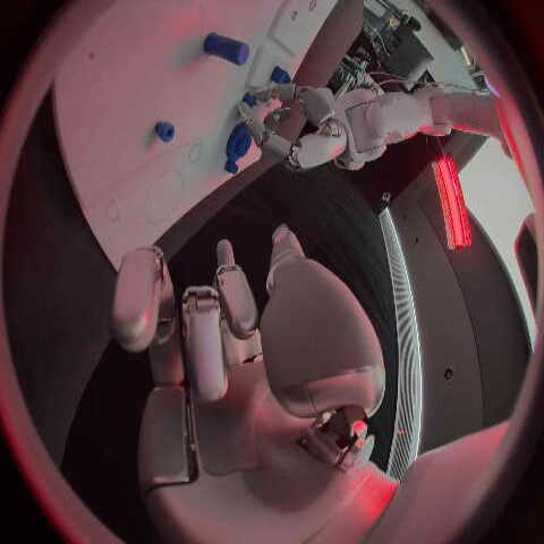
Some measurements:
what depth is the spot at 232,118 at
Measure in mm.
approximately 180 millimeters

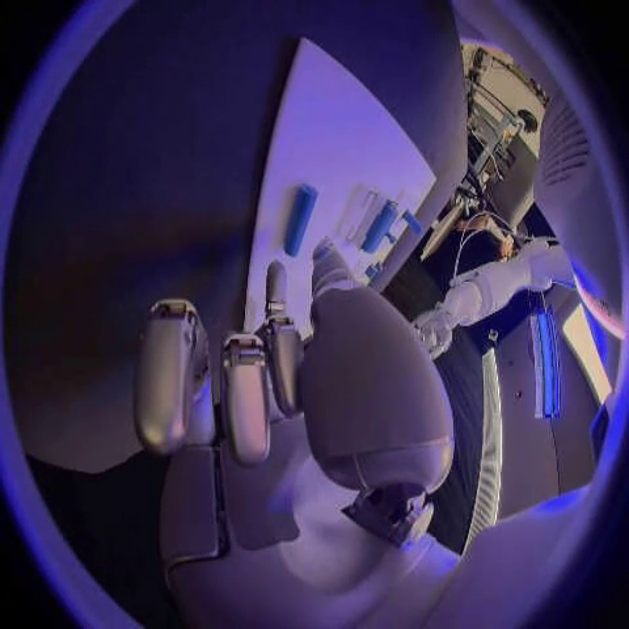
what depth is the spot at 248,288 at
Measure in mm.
approximately 162 millimeters

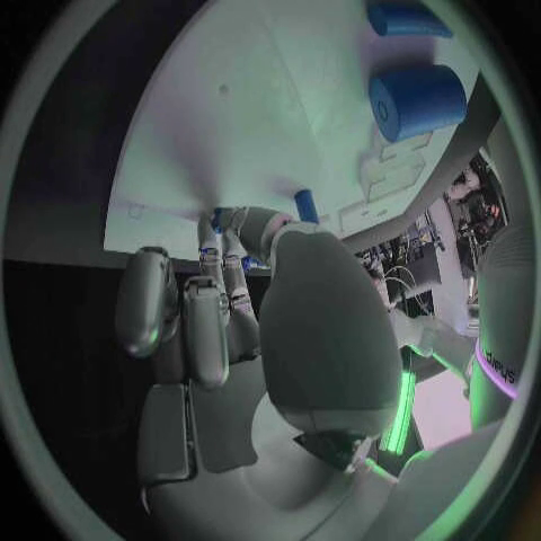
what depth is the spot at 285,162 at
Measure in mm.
approximately 100 millimeters

